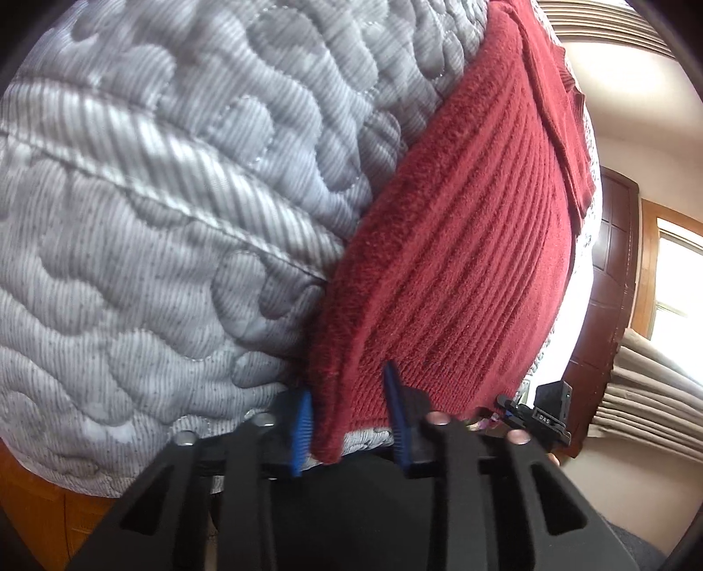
Q1. Okay, the surface at (520, 184) versus the surface at (510, 415): which one's closer to the camera?
A1. the surface at (520, 184)

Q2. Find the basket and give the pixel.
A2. I can't tell, because I don't see any basket.

Q3. does the camera sit more than 16 cm from the surface at (437, 394)
(yes/no)
A3. yes

Q4. Could you check if the dark red knit sweater near (462, 264) is closer to the camera than 30 cm? (yes/no)
A4. yes

Q5. Find the real distance, not the image one, between the grey quilted bed cover near (154, 220) and the surface at (337, 239).
A5. roughly 6.0 cm

